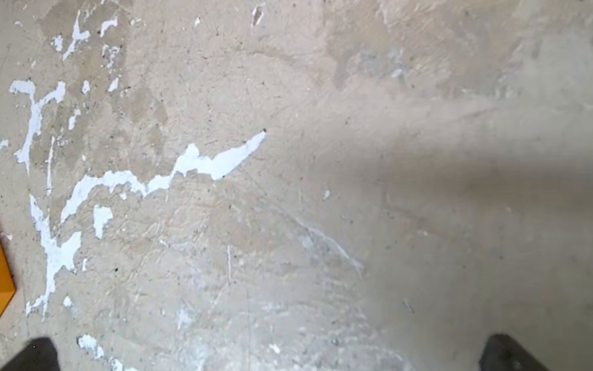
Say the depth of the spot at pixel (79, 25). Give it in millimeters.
Roughly 267 mm.
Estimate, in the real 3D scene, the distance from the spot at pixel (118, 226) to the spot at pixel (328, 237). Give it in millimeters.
Roughly 117 mm.
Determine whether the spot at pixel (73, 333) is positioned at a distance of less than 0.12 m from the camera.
No.
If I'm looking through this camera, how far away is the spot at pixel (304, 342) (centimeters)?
Roughly 17 cm.
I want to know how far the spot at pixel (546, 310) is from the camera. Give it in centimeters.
Roughly 13 cm.
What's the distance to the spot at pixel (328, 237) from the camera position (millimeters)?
Roughly 168 mm.
